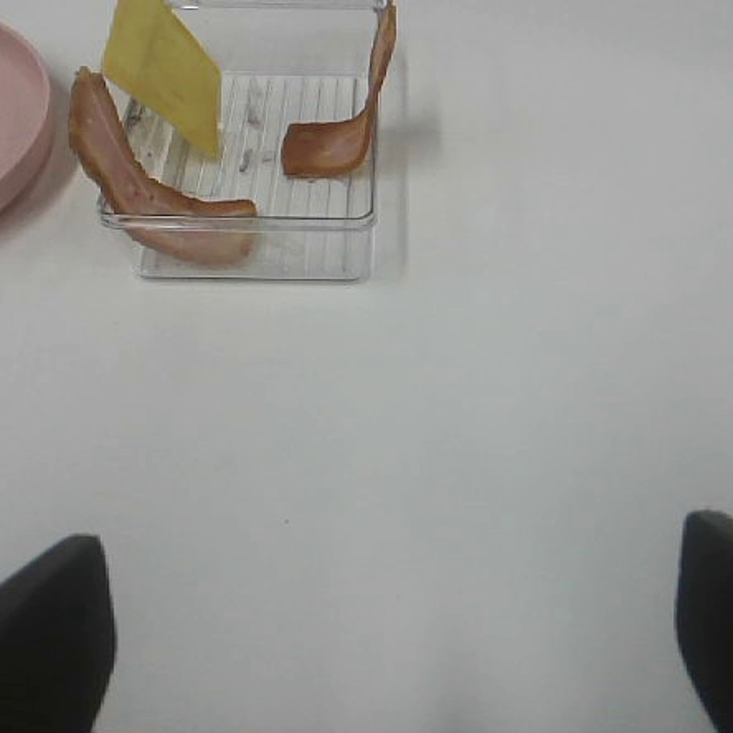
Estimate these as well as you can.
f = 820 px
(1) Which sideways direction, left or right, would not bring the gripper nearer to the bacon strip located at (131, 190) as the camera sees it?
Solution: right
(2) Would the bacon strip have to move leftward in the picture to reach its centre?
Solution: no
